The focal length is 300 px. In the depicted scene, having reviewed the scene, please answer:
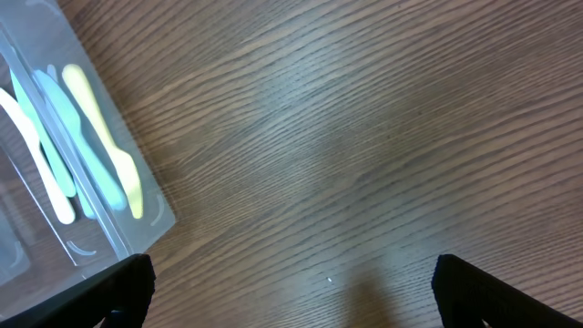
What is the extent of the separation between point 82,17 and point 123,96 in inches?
3.52

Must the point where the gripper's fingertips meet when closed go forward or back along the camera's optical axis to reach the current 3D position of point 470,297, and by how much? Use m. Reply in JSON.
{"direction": "back", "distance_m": 0.019}

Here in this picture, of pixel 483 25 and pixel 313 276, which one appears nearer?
pixel 483 25

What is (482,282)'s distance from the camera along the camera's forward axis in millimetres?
72

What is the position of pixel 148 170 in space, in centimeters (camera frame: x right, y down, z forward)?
(-15.5, 0.9, 32.5)

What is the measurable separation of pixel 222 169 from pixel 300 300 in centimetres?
16.6

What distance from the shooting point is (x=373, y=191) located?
288 millimetres

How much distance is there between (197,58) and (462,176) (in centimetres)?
27.8

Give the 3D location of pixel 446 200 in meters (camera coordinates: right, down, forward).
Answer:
(0.150, 0.036, 0.278)

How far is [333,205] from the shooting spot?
0.977 ft

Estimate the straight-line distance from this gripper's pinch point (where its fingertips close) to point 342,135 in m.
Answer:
0.205

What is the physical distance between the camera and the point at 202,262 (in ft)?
1.103

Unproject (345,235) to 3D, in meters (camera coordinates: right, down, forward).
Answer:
(0.058, 0.074, 0.301)

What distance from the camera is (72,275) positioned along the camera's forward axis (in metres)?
0.372

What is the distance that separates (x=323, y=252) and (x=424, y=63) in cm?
20.6

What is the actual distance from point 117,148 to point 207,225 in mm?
130

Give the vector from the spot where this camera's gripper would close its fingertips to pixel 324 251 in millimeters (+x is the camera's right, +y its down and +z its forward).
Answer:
(38, 58, 214)

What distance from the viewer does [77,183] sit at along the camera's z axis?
331 millimetres

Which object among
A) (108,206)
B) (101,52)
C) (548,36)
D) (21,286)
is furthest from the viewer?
(21,286)

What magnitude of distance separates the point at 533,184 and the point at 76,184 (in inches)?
18.35

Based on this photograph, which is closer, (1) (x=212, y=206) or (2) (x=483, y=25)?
(2) (x=483, y=25)

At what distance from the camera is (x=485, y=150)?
0.264 m

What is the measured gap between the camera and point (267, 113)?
292 millimetres

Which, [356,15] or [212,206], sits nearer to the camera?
[356,15]

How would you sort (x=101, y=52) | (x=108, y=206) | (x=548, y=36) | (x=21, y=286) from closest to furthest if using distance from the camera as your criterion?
(x=548, y=36), (x=101, y=52), (x=108, y=206), (x=21, y=286)

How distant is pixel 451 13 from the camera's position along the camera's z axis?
0.817 feet

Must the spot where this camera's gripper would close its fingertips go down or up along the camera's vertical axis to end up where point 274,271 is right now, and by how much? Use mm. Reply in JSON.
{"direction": "down", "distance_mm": 85}
